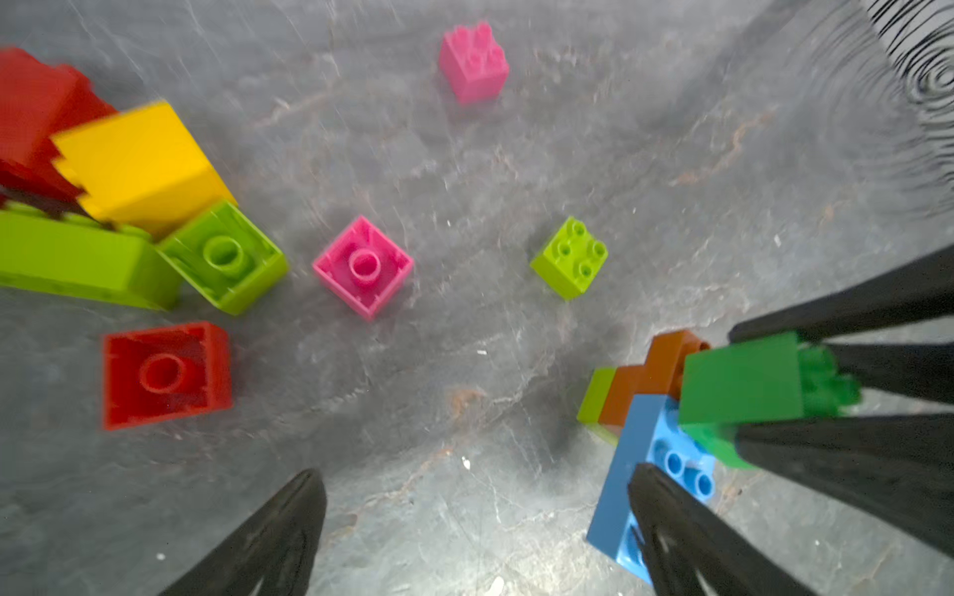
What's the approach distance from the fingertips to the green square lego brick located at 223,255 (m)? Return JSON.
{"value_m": 0.072}

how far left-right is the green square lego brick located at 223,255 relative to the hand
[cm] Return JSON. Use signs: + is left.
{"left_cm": 10.6}

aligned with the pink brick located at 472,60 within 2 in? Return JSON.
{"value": false}

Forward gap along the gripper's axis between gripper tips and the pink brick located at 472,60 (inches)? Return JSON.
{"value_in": 6.9}

